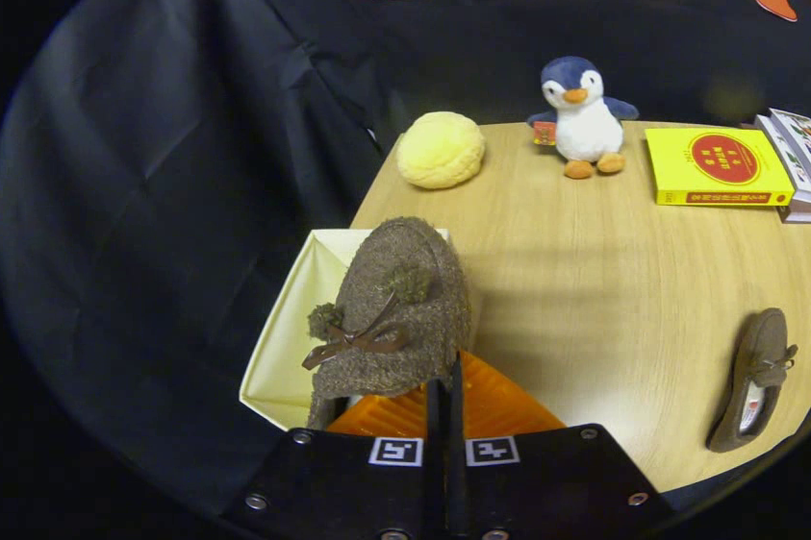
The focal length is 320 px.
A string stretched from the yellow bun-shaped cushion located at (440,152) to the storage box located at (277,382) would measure 19.1 in.
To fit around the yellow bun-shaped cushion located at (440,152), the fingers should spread 6.3 in.
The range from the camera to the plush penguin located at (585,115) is 17.7 in.
